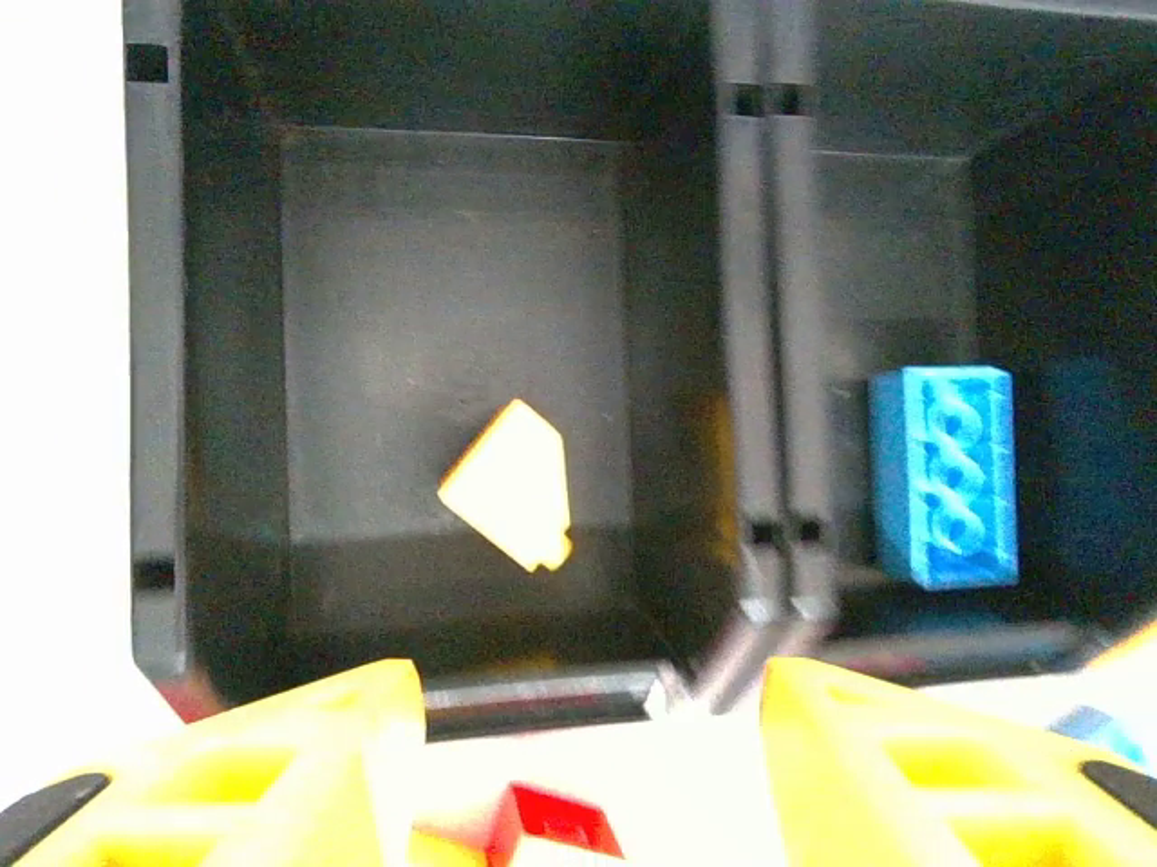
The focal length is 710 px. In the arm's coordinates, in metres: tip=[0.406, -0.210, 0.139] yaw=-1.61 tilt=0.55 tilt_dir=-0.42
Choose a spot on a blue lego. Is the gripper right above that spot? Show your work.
Blue lego: at (942, 419)
Where the gripper would land: (500, 576)
Gap right in the image ≈ 0.132 m
Gap up in the image ≈ 0.045 m
Image right, in the arm's axes = (cos(yaw), sin(yaw)) = (cos(-1.61), sin(-1.61)) = (-0.039, -0.999)
Image up, in the arm's axes = (-sin(yaw), cos(yaw)) = (0.999, -0.039)
Move = gap right * image right + gap up * image up = 0.132 * (-0.039, -0.999) + 0.045 * (0.999, -0.039) = (0.040, -0.134) m
Target = tip + move = (0.406, -0.210) + (0.040, -0.134) = (0.446, -0.344) m
Length of the move = sqrt(0.040^2 + (-0.134)^2) = 0.140 m
Lined up (within 0.02 m)? 0.140 >= 0.02, so no
